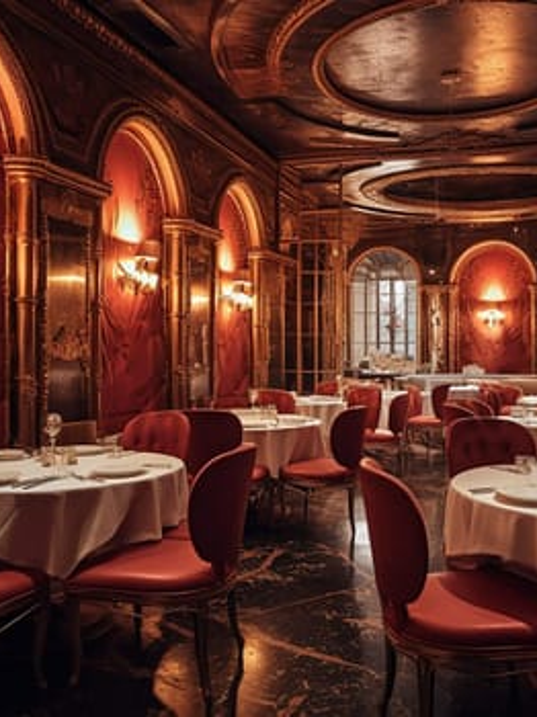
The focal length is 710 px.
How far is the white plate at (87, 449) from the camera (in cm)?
351.3
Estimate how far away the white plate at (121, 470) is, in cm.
297.7
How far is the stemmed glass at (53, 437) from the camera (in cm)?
319.7
